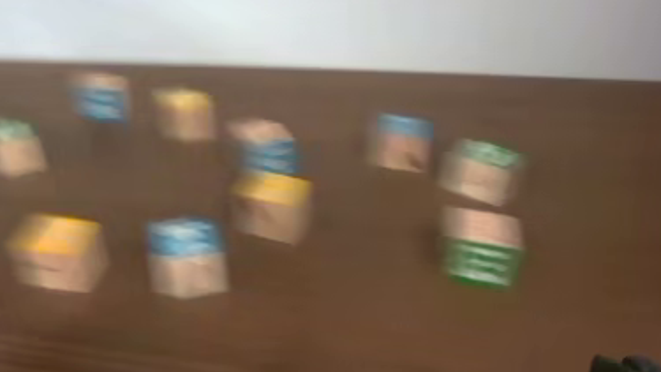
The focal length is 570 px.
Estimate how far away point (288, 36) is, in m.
0.594
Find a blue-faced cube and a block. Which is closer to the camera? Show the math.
Blue-faced cube: at (97, 87), depth ≈ 50.6 cm
Block: at (59, 254), depth ≈ 32.1 cm
Comparison: 32.1 < 50.6
Answer: block
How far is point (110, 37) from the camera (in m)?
0.621
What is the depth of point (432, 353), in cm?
29.1
